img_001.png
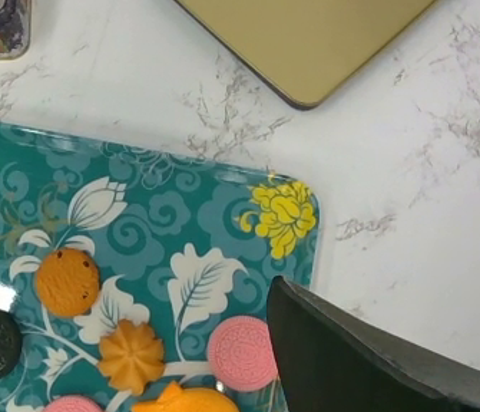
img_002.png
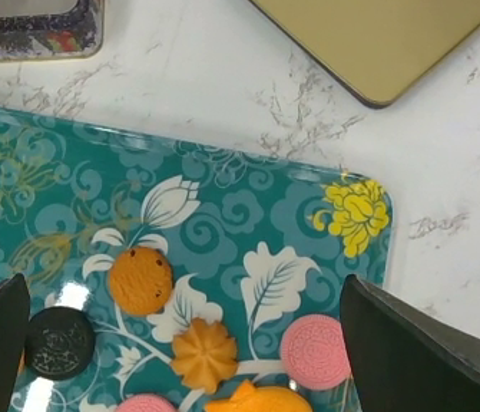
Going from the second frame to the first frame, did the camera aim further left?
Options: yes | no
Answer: no
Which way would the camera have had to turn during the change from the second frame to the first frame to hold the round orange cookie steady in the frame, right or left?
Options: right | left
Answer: left
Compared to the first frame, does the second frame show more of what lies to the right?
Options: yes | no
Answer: no
